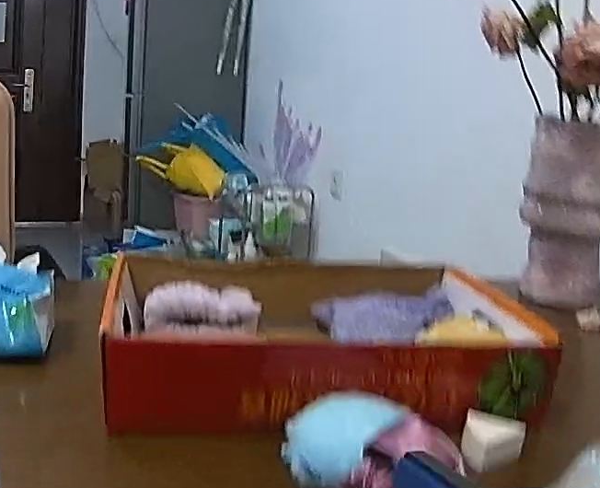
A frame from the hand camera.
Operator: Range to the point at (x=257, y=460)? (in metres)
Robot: ~0.42 m.
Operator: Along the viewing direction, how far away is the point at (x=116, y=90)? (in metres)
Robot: ~4.68 m.
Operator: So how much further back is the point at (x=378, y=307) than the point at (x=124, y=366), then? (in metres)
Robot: ~0.22 m.
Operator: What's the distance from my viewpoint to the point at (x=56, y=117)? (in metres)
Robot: ~4.61 m.
